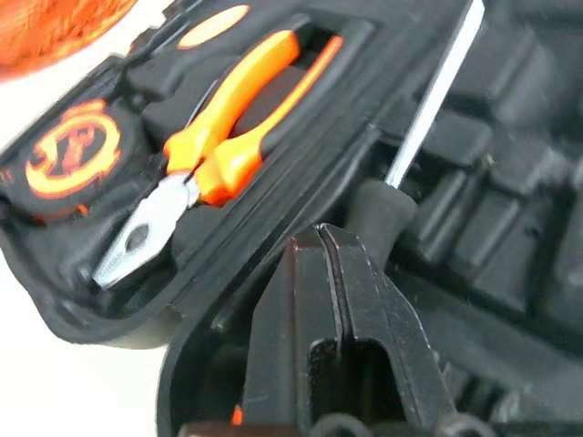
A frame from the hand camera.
pixel (115, 23) to the screwdriver at pixel (428, 109) straight line (inches): 9
the screwdriver at pixel (428, 109) depth (inches): 5
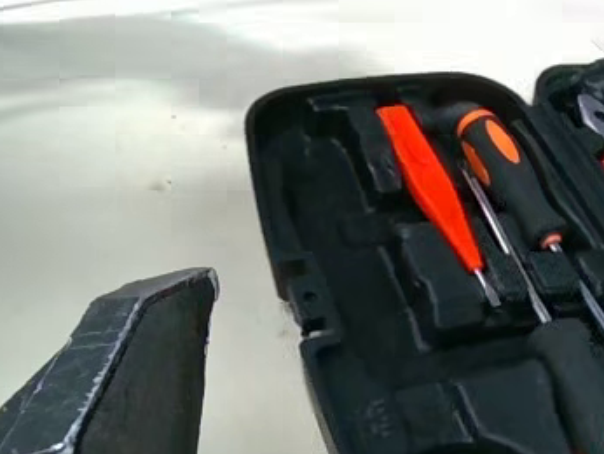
the thin orange screwdriver at pixel (430, 187) to the case at pixel (344, 309) straight line (inches): 3
the thin orange screwdriver at pixel (430, 187) depth (inches): 11
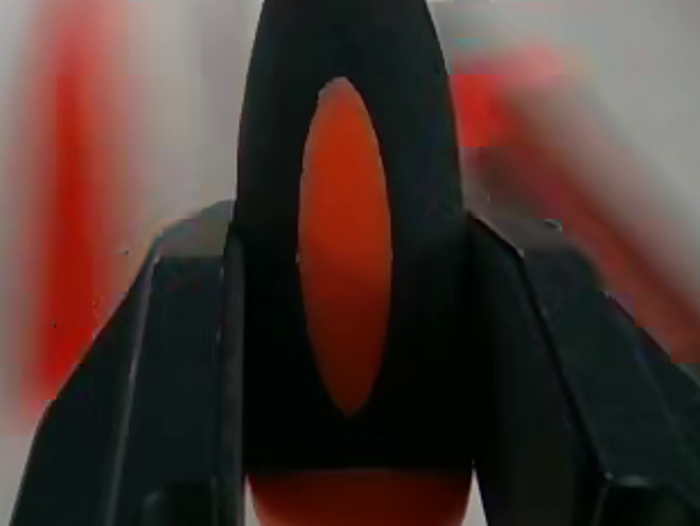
pixel (197, 281) to pixel (590, 190) straight line (inches): 5
pixel (590, 190) depth (inches): 7
